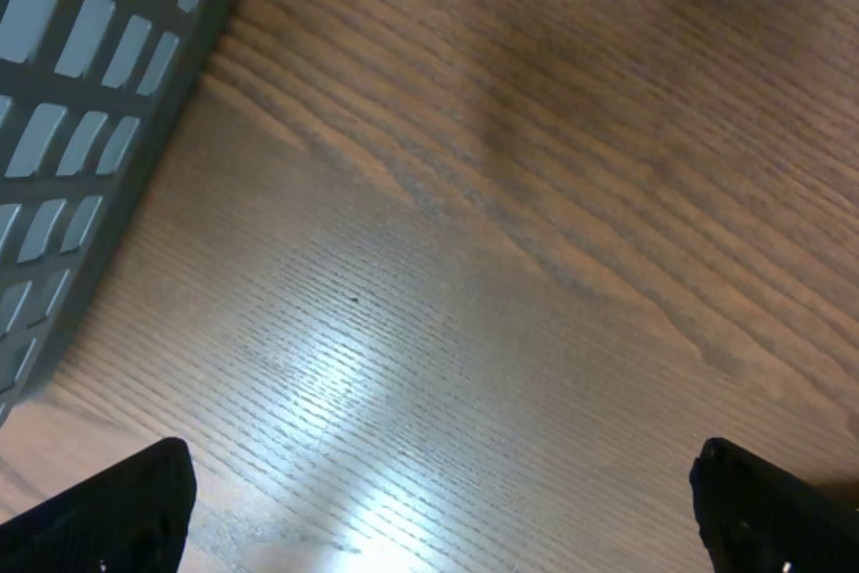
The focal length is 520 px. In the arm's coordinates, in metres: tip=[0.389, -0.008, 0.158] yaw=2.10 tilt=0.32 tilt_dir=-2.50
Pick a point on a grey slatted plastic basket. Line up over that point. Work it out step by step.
Grey slatted plastic basket: pixel (61, 77)
Where the gripper would land: (448, 309)
Offset right in the image ≈ -0.115 m
Offset up in the image ≈ 0.086 m
Image right, in the arm's axes = (cos(yaw), sin(yaw)) = (cos(2.10), sin(2.10)) = (-0.505, 0.863)
Image up, in the arm's axes = (-sin(yaw), cos(yaw)) = (-0.863, -0.505)
Move = offset right × image right + offset up × image up = -0.115 × (-0.505, 0.863) + 0.086 × (-0.863, -0.505) = (-0.016, -0.143) m
New position = tip + move = (0.389, -0.008) + (-0.016, -0.143) = (0.373, -0.151) m
Length of the move = √((-0.016)² + (-0.143)²) = 0.144 m
Lined up before the move (within 0.02 m)? 0.144 ≥ 0.02, so no
